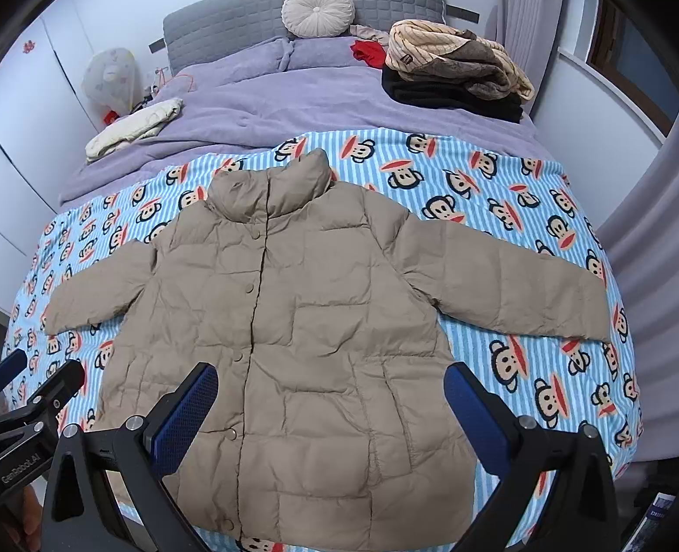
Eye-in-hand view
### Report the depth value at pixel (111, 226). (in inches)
19.9 inches.

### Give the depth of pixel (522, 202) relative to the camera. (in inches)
17.9 inches.

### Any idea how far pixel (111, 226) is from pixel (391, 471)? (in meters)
0.788 meters.

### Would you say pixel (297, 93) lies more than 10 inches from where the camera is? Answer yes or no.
Yes.

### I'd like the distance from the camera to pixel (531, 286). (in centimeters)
35.5 centimeters.

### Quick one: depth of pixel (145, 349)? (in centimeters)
33.0 centimeters.

